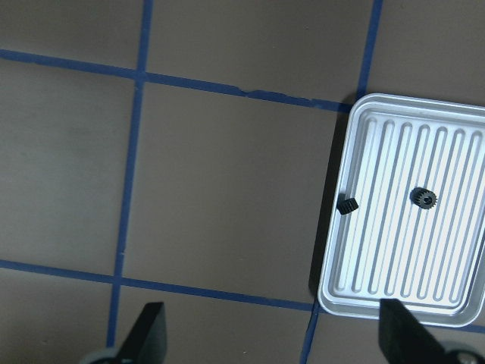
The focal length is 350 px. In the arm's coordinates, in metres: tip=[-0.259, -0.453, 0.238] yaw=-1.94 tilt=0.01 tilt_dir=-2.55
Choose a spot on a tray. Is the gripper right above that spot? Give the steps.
Tray: pixel (394, 250)
Going straight down, the gripper lands at: (253, 206)
Gap right in the image: about 0.167 m
Gap up in the image: about -0.059 m
Image right, in the arm's axes = (cos(yaw), sin(yaw)) = (cos(-1.94), sin(-1.94)) = (-0.361, -0.933)
Image up, in the arm's axes = (-sin(yaw), cos(yaw)) = (0.933, -0.361)
Move = gap right * image right + gap up * image up = 0.167 * (-0.361, -0.933) + (-0.059) * (0.933, -0.361) = (-0.115, -0.135) m
New position = tip + move = (-0.259, -0.453) + (-0.115, -0.135) = (-0.374, -0.588) m
Length of the move = sqrt((-0.115)^2 + (-0.135)^2) = 0.177 m
Lined up (within 0.02 m)? 0.177 >= 0.02, so no
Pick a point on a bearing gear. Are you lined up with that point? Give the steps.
Bearing gear: pixel (425, 198)
Going straight down, the gripper lands at: (253, 206)
Gap right in the image: about 0.198 m
Gap up in the image: about 0.005 m
Image right, in the arm's axes = (cos(yaw), sin(yaw)) = (cos(-1.94), sin(-1.94)) = (-0.361, -0.933)
Image up, in the arm's axes = (-sin(yaw), cos(yaw)) = (0.933, -0.361)
Move = gap right * image right + gap up * image up = 0.198 * (-0.361, -0.933) + 0.005 * (0.933, -0.361) = (-0.067, -0.187) m
New position = tip + move = (-0.259, -0.453) + (-0.067, -0.187) = (-0.326, -0.640) m
Length of the move = sqrt((-0.067)^2 + (-0.187)^2) = 0.199 m
Lined up (within 0.02 m)? 0.199 >= 0.02, so no
